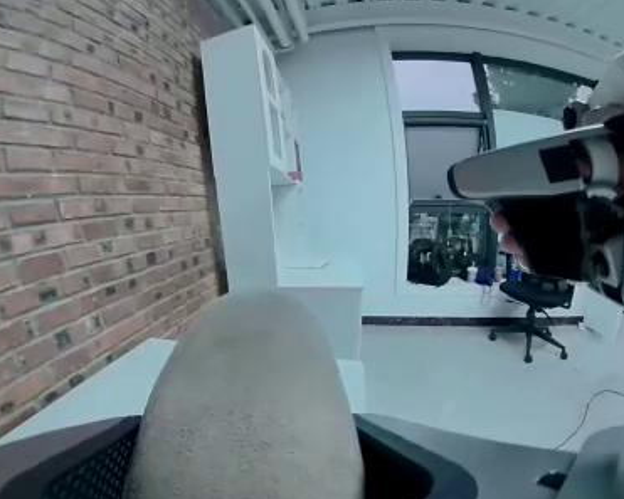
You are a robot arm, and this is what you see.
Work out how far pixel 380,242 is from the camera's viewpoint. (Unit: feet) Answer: 7.5 feet
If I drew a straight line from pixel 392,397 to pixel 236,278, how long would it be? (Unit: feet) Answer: 3.8 feet
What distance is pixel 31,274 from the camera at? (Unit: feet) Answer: 1.0 feet
